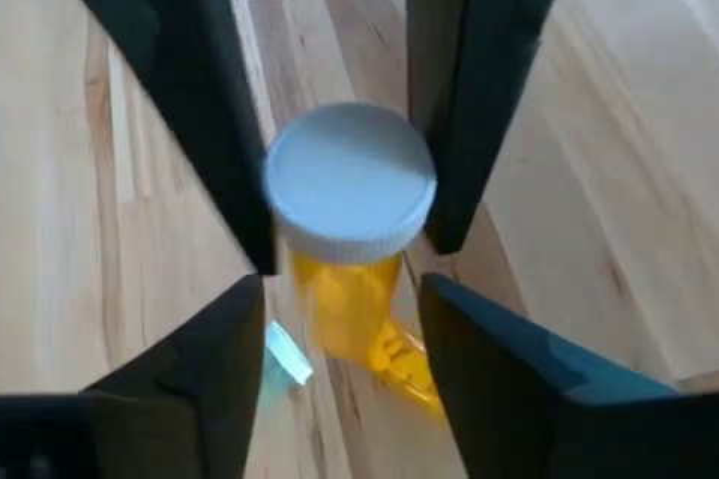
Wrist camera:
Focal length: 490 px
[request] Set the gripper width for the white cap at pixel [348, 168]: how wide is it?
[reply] The white cap at pixel [348, 168]: about 2.7 centimetres.
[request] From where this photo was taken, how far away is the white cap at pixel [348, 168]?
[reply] That's 7.7 centimetres.
